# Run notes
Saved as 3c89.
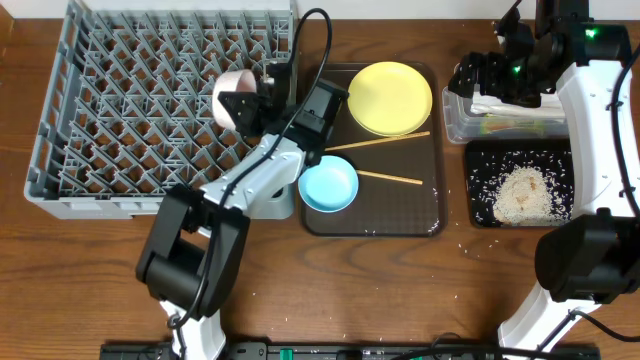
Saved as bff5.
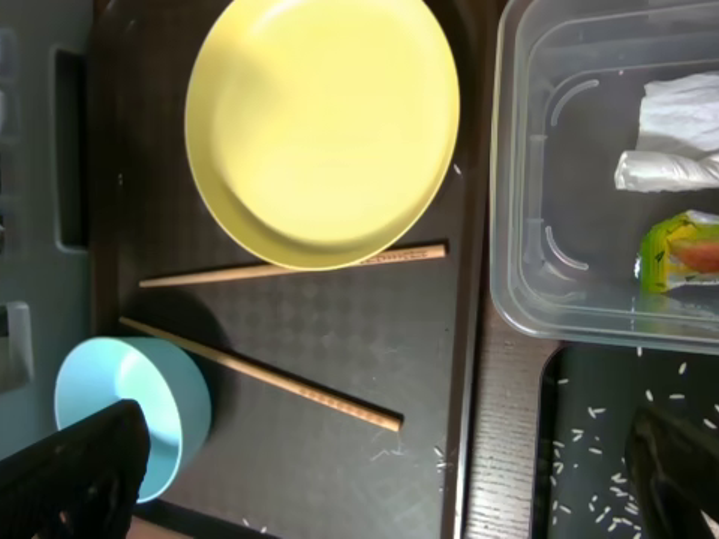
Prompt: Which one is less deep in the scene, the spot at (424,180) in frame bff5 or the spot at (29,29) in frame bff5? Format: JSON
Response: {"estimate": "spot at (424,180) in frame bff5"}

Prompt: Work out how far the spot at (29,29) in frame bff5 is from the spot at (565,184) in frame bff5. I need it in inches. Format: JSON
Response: {"estimate_in": 14.6}

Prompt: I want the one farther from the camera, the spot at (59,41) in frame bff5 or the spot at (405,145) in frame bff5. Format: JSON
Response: {"estimate": "spot at (59,41) in frame bff5"}

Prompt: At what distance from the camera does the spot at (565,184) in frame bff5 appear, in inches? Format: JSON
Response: {"estimate_in": 10.3}

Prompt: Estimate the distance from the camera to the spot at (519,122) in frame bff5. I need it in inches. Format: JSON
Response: {"estimate_in": 10.5}

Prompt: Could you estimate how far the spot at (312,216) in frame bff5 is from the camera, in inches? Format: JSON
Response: {"estimate_in": 12.6}

